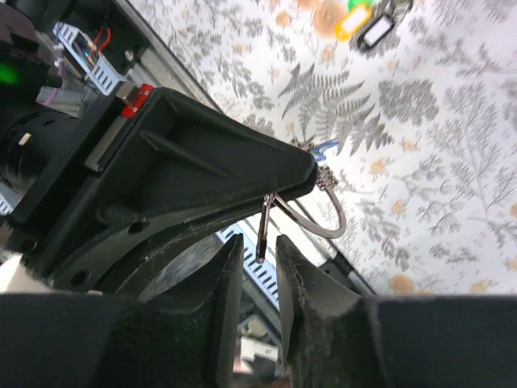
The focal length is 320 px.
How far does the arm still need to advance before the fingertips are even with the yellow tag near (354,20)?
32.0 centimeters.
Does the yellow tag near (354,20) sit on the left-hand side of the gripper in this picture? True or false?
False.
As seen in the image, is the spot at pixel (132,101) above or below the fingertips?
Above.
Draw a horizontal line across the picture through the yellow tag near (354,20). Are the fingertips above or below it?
Below.
